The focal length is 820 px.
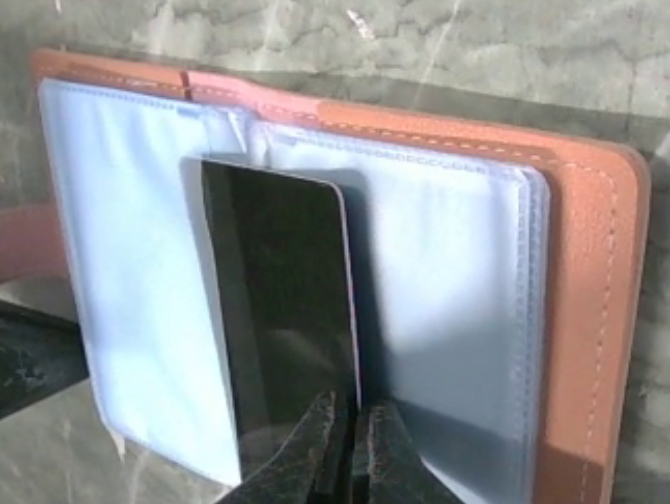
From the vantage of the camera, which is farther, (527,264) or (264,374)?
(264,374)

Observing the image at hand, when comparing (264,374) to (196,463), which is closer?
(264,374)

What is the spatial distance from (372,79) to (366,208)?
0.022m

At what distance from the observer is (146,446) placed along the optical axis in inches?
9.49

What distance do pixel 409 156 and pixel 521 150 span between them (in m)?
0.019

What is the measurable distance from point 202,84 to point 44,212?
3.24 inches

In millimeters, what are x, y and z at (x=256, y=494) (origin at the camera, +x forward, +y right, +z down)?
(96, -9, 29)

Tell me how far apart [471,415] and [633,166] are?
0.165 feet

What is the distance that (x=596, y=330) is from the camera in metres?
0.117

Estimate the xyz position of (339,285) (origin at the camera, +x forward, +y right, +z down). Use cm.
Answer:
(14.5, 0.1, 0.6)

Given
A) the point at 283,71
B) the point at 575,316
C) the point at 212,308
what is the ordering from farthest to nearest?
the point at 212,308 > the point at 283,71 > the point at 575,316

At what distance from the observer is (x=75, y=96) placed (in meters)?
0.189

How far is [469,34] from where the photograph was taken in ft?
0.413

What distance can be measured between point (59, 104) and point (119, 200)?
26 mm

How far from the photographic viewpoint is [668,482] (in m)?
0.123

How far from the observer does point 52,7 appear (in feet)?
0.664

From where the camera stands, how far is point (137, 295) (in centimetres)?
19.8

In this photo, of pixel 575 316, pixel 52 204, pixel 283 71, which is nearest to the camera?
pixel 575 316

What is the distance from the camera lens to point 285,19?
15.2 centimetres

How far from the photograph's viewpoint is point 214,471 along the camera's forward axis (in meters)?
0.200

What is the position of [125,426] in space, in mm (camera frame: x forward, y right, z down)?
(222, -57, 47)

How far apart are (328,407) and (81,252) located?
9.9 centimetres

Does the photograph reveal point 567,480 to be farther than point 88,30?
No
